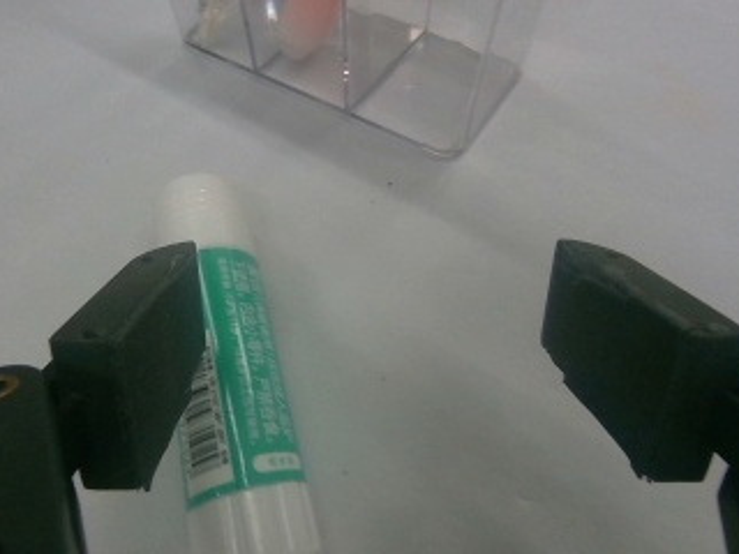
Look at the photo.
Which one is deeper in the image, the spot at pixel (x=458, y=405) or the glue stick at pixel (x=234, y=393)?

The spot at pixel (x=458, y=405)

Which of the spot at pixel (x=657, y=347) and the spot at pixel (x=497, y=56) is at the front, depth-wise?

The spot at pixel (x=657, y=347)

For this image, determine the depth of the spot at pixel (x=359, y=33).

15.7 cm

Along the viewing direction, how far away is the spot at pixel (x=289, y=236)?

15.2 cm

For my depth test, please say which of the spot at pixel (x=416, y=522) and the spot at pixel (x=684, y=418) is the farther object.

The spot at pixel (x=416, y=522)

